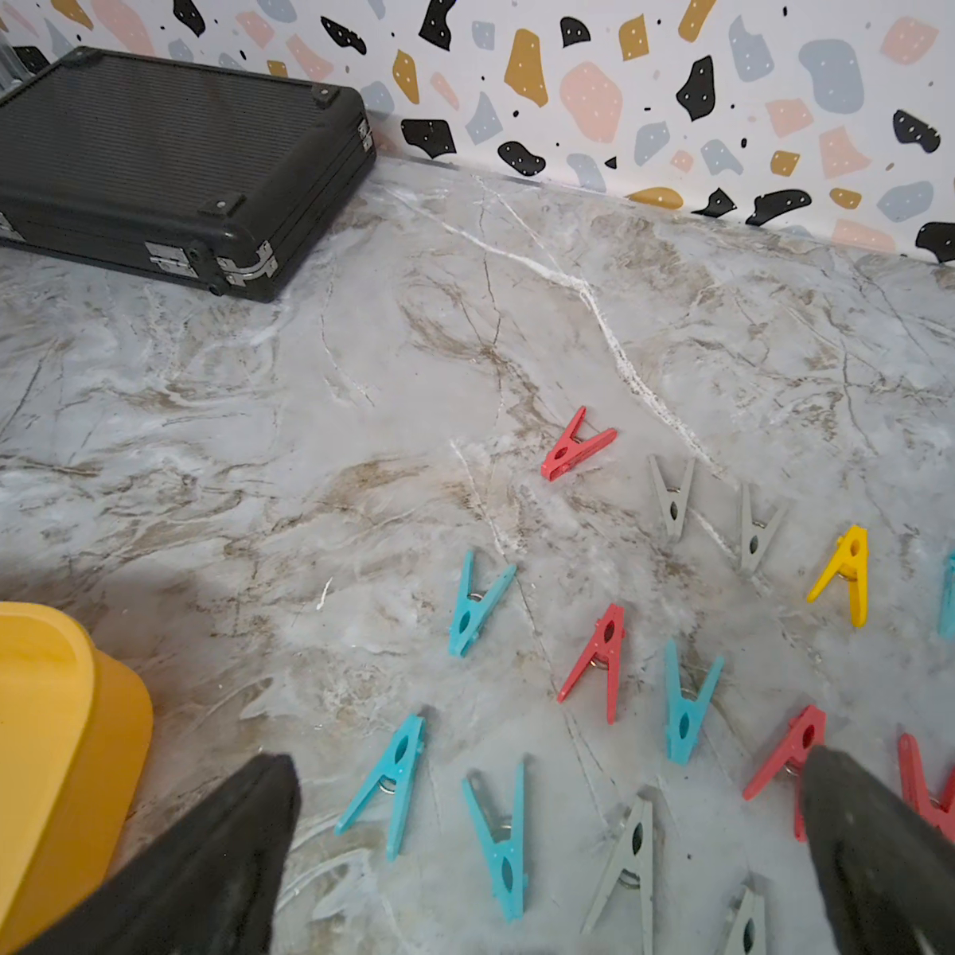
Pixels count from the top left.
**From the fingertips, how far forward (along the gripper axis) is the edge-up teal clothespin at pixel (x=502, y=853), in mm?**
80

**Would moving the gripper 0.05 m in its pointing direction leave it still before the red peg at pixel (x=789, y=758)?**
yes

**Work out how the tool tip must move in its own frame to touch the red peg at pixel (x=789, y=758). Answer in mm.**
right by 112, down by 140, forward by 112

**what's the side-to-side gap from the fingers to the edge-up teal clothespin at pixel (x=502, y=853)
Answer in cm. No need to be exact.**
left by 2

